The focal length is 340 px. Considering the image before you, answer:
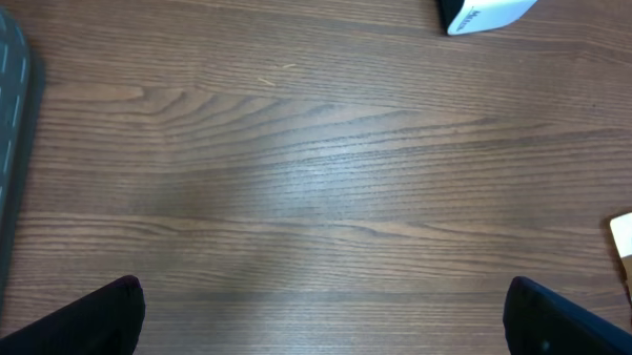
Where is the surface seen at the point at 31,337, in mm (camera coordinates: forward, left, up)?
(62, 52, -29)

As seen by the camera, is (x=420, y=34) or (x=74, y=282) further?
(x=420, y=34)

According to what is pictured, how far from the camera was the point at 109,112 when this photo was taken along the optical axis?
0.320 metres

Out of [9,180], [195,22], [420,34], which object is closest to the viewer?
[9,180]

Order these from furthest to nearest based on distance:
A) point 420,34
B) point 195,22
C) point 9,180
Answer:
point 420,34
point 195,22
point 9,180

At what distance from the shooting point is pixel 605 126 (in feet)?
1.318

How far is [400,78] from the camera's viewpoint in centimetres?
36.5

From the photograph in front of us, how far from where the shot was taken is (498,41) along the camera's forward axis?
386mm

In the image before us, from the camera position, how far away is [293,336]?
1.097ft

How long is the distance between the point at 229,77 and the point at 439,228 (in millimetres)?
267

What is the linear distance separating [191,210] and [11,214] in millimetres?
151

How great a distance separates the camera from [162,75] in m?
0.328

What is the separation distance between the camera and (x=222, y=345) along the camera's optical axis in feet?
1.064

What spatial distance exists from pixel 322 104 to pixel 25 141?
10.73 inches

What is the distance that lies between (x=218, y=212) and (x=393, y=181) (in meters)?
0.180

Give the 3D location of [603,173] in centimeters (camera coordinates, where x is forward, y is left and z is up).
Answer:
(39.8, -34.2, 0.4)

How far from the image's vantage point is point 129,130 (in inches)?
12.65

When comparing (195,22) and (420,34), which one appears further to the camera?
(420,34)

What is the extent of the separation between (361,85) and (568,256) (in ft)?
1.009

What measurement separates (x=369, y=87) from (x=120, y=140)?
0.250m

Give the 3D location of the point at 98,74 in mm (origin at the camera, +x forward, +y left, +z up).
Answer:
(320, 205, 97)

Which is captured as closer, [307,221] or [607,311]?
[307,221]

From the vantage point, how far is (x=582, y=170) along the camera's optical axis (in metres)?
0.394
